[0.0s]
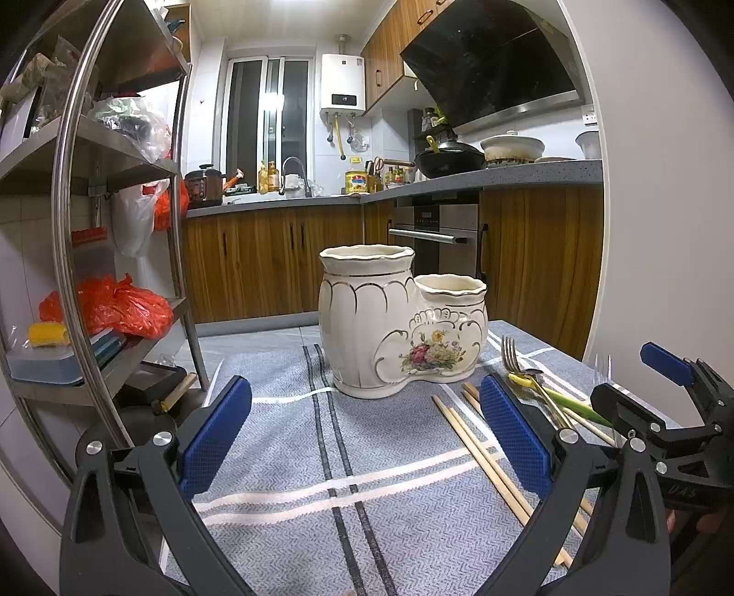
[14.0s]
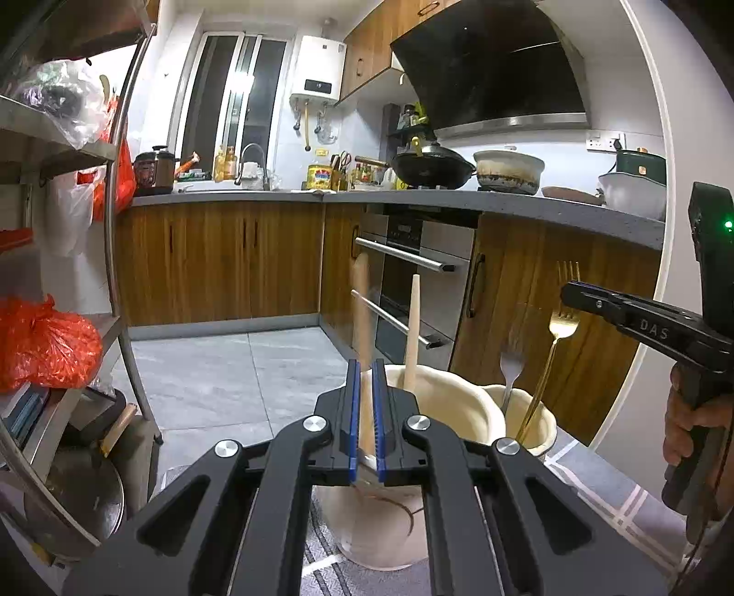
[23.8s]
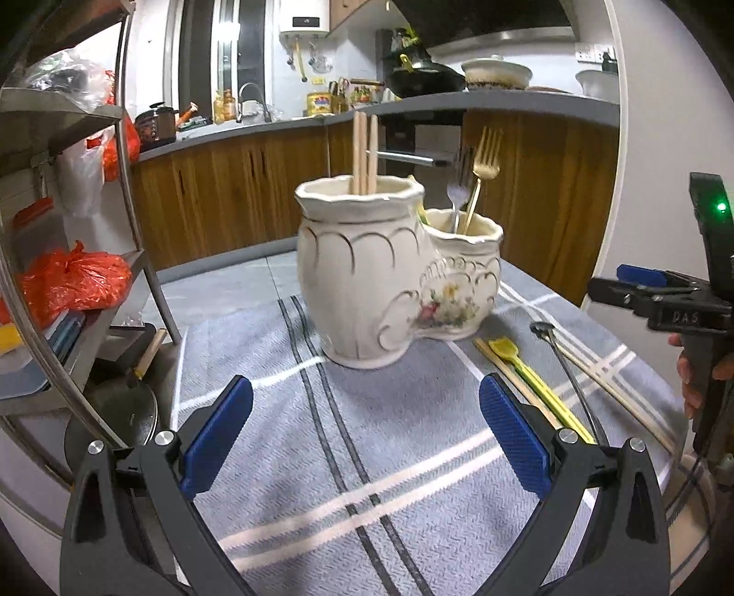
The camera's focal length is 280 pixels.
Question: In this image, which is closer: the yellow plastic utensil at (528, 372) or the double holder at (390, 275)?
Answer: double holder

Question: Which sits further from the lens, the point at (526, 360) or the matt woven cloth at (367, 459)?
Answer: point at (526, 360)

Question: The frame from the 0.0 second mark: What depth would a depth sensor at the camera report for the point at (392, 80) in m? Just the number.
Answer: 1.36

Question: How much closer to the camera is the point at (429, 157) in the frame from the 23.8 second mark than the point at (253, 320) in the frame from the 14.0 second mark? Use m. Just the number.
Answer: 0.80

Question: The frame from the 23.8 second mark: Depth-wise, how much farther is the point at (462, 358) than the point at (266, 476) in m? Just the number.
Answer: 0.09

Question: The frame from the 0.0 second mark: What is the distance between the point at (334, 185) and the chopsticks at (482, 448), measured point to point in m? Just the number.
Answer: 2.17

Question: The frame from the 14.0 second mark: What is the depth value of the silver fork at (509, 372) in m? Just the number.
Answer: 0.20

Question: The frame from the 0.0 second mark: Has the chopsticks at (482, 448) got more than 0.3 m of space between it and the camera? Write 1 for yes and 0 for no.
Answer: 0

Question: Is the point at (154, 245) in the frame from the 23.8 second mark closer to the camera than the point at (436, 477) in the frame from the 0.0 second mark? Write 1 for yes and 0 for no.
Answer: 0

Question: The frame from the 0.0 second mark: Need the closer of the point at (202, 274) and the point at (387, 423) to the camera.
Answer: point at (387, 423)

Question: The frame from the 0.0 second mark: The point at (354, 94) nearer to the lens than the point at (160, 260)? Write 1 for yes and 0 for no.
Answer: 0

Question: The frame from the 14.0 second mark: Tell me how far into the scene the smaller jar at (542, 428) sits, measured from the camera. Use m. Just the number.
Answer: 0.16

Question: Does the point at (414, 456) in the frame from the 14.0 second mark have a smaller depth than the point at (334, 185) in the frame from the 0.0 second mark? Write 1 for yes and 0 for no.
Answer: 1

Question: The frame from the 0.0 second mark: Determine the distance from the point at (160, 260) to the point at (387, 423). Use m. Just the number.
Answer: 1.56

